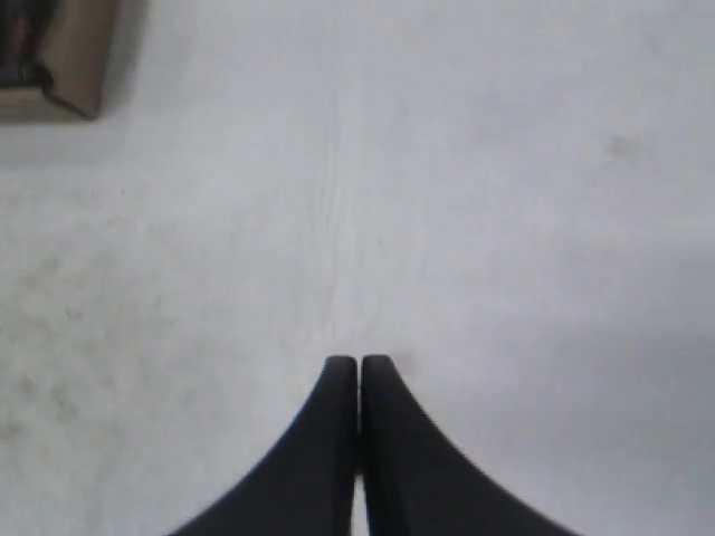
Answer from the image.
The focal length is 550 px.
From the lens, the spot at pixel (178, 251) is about 11.5 inches away.
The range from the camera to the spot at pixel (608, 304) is 9.7 inches.
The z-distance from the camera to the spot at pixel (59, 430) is 11.2 inches.
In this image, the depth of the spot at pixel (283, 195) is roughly 11.4 inches.
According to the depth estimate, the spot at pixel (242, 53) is 12.3 inches from the camera.
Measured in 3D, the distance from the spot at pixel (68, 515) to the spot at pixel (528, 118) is 11.9 inches.
